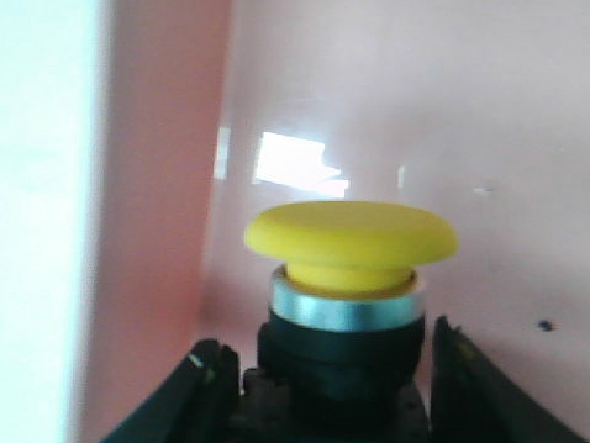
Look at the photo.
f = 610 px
Q: At what distance from the camera does pixel (x=217, y=365) appear?
A) 10.1 centimeters B) 2.4 centimeters C) 4.9 centimeters
A: A) 10.1 centimeters
Q: What's the distance from my viewpoint to pixel (x=558, y=290)?
A) 23.9 centimeters B) 44.2 centimeters C) 12.9 centimeters D) 81.8 centimeters
A: A) 23.9 centimeters
Q: Depth-wise, which is further back, pixel (x=225, y=147) or pixel (x=370, y=362)?
A) pixel (x=370, y=362) B) pixel (x=225, y=147)
A: B) pixel (x=225, y=147)
Q: Estimate the distance from the camera to pixel (x=395, y=191).
A) 24.1 centimeters B) 11.1 centimeters C) 51.9 centimeters D) 5.2 centimeters
A: A) 24.1 centimeters
Q: Judging from the image, how far is pixel (x=395, y=191) from pixel (x=225, y=147)?
A) 7.0 centimeters B) 4.0 centimeters
A: A) 7.0 centimeters
Q: Work out how far pixel (x=499, y=237) is from the camera's viewpoint.
A) 43.9 centimeters B) 13.0 centimeters C) 80.8 centimeters D) 23.9 centimeters
A: D) 23.9 centimeters
